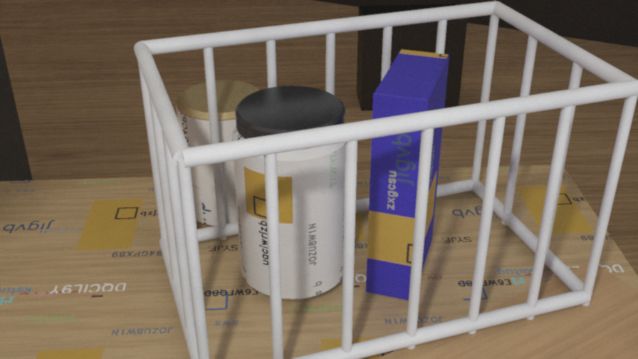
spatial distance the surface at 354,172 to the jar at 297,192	3 in
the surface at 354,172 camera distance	17 in
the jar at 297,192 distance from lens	20 in
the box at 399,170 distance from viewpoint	20 in
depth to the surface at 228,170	24 in
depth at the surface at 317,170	20 in
